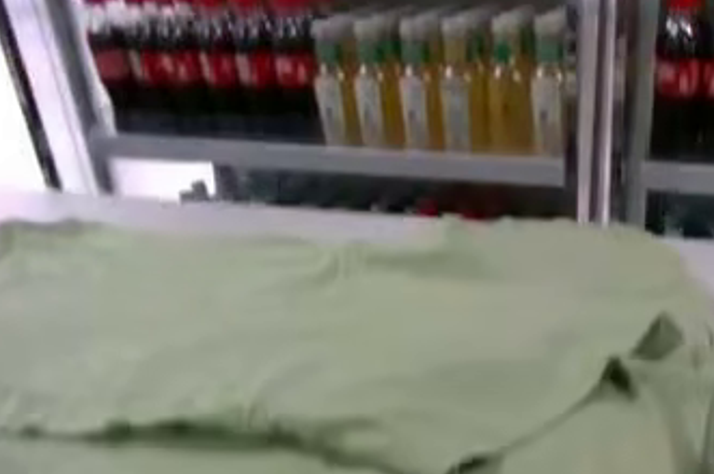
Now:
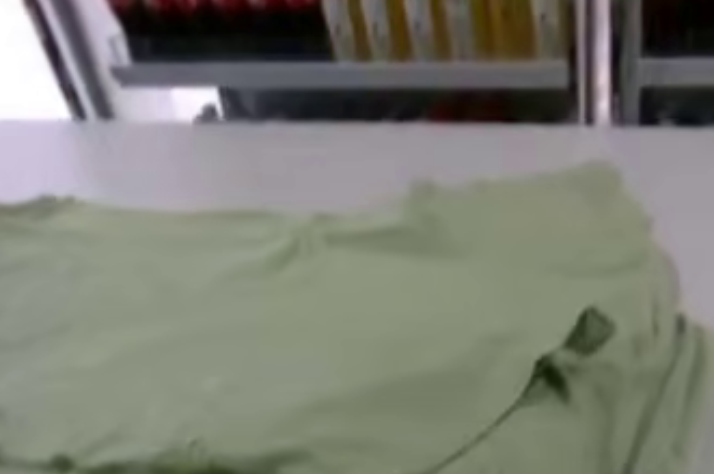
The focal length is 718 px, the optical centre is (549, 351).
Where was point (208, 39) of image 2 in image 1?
[196, 115]
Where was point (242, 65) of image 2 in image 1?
[229, 143]
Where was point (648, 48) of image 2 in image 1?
[654, 151]
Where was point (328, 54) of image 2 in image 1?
[318, 138]
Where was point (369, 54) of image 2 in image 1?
[360, 140]
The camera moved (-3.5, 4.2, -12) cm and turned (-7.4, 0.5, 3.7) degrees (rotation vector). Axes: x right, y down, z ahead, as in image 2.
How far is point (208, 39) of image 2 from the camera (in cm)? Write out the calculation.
In image 1: (196, 115)
Lens distortion: small
Corrected for the turn = (196, 115) rotated by (7.4, -0.5, -3.7) degrees = (151, 31)
Disparity in x = 151 - 208 = -57 px
Pixels from centre = 151 - 549 = -398 px
Depth = (focal length * move right - pixels from centre * move ahead) / disparity = (718 * (-3.5) - (-398) * (-12)) / (-57) = (-2513 - 4776) / (-57) = -7289 / (-57) = 127.9 cm
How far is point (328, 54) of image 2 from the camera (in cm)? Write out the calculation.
In image 1: (318, 138)
Lens distortion: small
Corrected for the turn = (318, 138) rotated by (7.4, -0.5, -3.7) degrees = (283, 48)
Disparity in x = 283 - 328 = -45 px
Pixels from centre = 283 - 549 = -266 px
Depth = (focal length * move right - pixels from centre * move ahead) / disparity = (718 * (-3.5) - (-266) * (-12)) / (-45) = (-2513 - 3192) / (-45) = -5705 / (-45) = 126.8 cm
